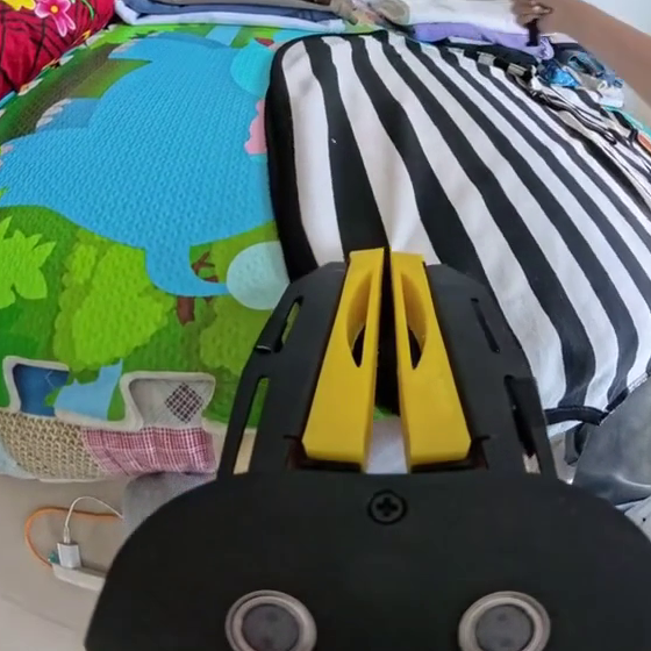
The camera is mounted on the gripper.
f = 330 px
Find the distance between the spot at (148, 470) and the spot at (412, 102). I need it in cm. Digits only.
55.3
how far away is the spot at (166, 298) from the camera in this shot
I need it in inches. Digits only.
9.1
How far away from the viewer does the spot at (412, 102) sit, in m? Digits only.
0.409
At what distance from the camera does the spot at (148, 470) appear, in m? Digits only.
0.232
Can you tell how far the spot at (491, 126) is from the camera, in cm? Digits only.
41.8
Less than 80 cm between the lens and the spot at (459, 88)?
yes
